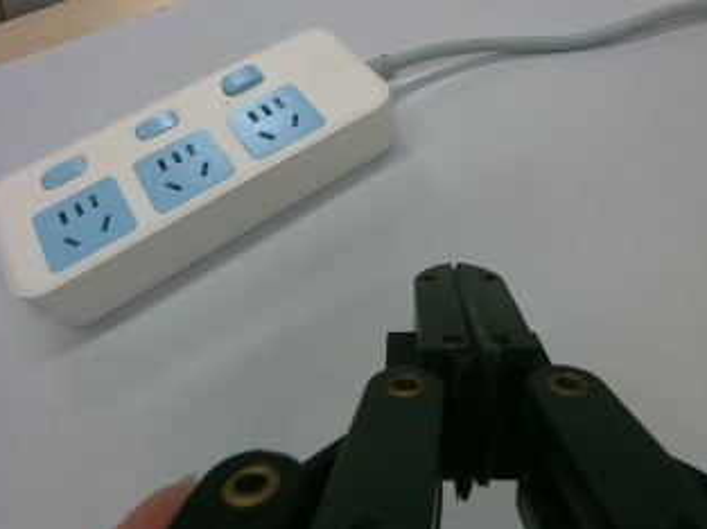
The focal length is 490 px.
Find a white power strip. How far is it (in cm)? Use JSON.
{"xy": [118, 209], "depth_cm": 18.9}
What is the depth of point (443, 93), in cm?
25.1
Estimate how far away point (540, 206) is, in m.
0.212
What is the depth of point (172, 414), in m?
0.177
